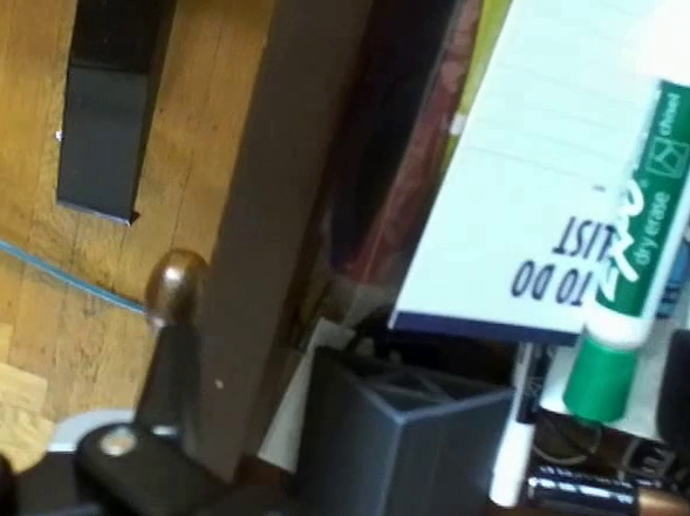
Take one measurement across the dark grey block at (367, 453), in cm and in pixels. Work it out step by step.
Real size ≈ 6.1 cm
Edges: (300, 438), (489, 482)
Size in pixels = √((489 − 300)² + (482 − 438)²) = 194 px
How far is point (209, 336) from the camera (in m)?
0.211
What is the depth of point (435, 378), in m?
0.259
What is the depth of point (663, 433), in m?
0.160
